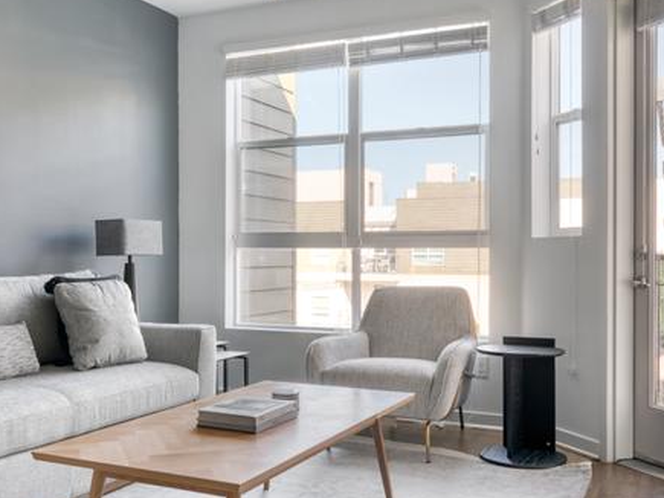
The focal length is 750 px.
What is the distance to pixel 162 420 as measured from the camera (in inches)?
101

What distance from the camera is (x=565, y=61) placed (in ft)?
14.3

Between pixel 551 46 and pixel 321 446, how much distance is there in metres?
3.09

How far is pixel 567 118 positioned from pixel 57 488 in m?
3.27

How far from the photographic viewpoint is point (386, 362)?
4.05 metres

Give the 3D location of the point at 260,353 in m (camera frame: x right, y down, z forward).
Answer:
(-0.50, 0.73, 5.18)

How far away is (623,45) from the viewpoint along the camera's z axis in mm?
3831

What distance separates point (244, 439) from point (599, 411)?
2.25 metres

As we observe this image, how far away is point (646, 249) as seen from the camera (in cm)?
379

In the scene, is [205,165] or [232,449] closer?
[232,449]

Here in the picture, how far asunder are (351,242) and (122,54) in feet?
6.37

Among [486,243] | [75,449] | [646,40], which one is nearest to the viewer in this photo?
[75,449]

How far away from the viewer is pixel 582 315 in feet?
13.1

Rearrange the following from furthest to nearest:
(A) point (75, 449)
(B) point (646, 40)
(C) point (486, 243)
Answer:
(C) point (486, 243) > (B) point (646, 40) > (A) point (75, 449)

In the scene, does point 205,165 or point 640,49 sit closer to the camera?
point 640,49

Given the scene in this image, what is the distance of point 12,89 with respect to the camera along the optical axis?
396cm

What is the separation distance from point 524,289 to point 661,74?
4.65 feet

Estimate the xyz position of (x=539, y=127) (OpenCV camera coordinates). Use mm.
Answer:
(1206, -708, 4456)

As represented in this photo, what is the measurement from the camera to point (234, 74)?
17.3ft

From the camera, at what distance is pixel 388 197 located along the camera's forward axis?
4.94 metres

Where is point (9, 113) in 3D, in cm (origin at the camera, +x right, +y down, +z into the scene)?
(-174, -73, 394)

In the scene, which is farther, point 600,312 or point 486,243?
point 486,243

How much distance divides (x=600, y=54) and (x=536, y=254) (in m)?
1.15
